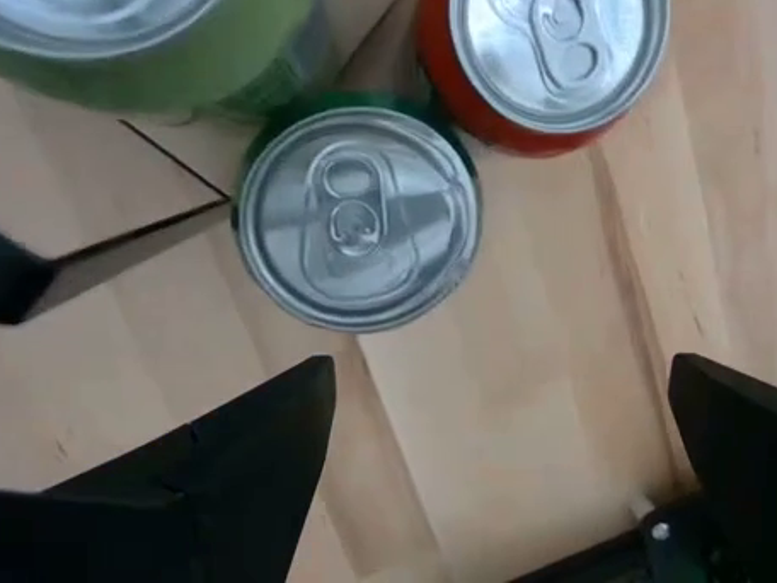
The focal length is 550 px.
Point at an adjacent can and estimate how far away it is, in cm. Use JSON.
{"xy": [542, 38], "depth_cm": 12.6}
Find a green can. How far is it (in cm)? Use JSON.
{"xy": [126, 40], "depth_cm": 7.6}
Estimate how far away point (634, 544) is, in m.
0.298
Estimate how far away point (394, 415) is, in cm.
27.0
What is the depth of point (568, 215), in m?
0.265
